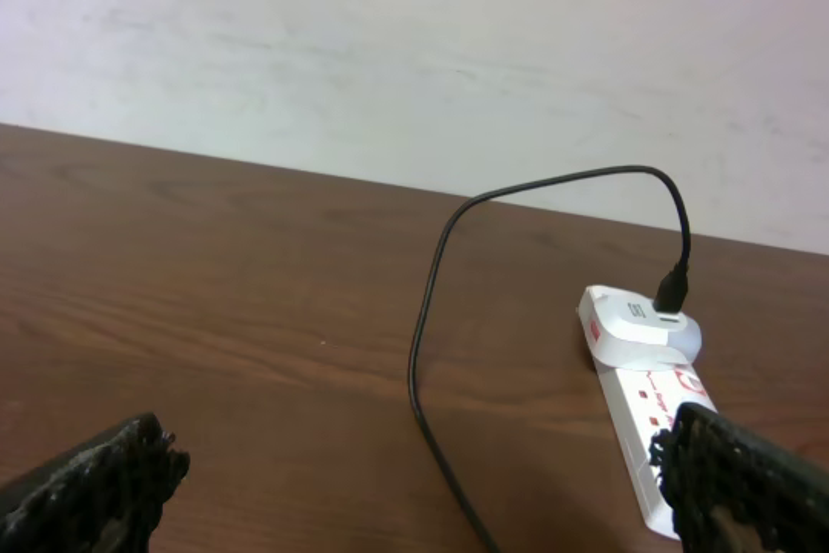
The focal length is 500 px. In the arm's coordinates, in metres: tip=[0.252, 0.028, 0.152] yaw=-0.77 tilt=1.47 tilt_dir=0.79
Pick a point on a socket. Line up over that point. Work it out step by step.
Socket: pixel (650, 415)
Spot straight below the gripper: below the image
Offset right in the image ≈ 0.162 m
Offset up in the image ≈ 0.154 m
Image right, in the arm's axes = (cos(yaw), sin(yaw)) = (cos(-0.77), sin(-0.77)) = (0.718, -0.696)
Image up, in the arm's axes = (-sin(yaw), cos(yaw)) = (0.696, 0.718)
Move = offset right × image right + offset up × image up = 0.162 × (0.718, -0.696) + 0.154 × (0.696, 0.718) = (0.223, -0.002) m
Goal = tip + move = (0.252, 0.028) + (0.223, -0.002) = (0.475, 0.026) m
Distance to move = √(0.223² + (-0.002)²) = 0.223 m
Lined up before the move (within 0.02 m)? 0.223 ≥ 0.02, so no
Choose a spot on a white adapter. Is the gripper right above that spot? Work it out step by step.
White adapter: pixel (634, 320)
Spot straight below the gripper: below the image
Offset right in the image ≈ 0.163 m
Offset up in the image ≈ 0.208 m
Image right, in the arm's axes = (cos(yaw), sin(yaw)) = (cos(-0.77), sin(-0.77)) = (0.718, -0.696)
Image up, in the arm's axes = (-sin(yaw), cos(yaw)) = (0.696, 0.718)
Move = offset right × image right + offset up × image up = 0.163 × (0.718, -0.696) + 0.208 × (0.696, 0.718) = (0.262, 0.036) m
Goal = tip + move = (0.252, 0.028) + (0.262, 0.036) = (0.514, 0.064) m
Distance to move = √(0.262² + 0.036²) = 0.264 m
Lined up (within 0.02 m)? 0.264 ≥ 0.02, so no
